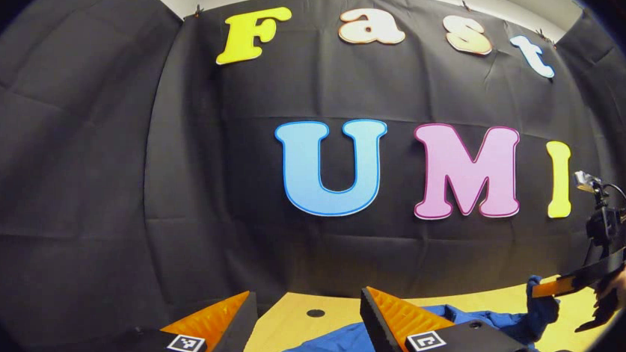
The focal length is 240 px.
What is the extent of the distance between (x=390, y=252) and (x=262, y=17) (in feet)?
3.628

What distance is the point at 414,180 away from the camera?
0.659 metres

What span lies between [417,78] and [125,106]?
0.942m

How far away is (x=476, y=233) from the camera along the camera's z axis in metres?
0.609

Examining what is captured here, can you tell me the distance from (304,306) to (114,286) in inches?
23.69

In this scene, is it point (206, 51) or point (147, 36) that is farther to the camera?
point (206, 51)

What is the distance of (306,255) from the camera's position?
29.10 inches

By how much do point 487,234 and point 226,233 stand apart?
887 mm

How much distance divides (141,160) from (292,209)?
0.531 meters

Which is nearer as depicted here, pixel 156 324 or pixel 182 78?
pixel 156 324

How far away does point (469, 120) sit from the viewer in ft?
2.018

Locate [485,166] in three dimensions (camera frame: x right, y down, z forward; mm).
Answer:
(528, -41, 594)

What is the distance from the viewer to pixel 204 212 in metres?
0.768

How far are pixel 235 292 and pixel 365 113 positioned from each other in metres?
0.864

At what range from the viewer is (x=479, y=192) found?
60.1 cm

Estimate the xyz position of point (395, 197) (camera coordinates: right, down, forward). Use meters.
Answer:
(0.242, 0.070, 0.672)

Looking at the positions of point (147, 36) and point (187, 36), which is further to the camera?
point (187, 36)

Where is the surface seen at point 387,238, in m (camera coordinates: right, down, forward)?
(0.228, 0.211, 0.678)

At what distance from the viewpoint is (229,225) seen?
786 millimetres

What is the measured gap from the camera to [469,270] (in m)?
0.611

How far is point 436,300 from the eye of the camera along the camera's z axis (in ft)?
1.983
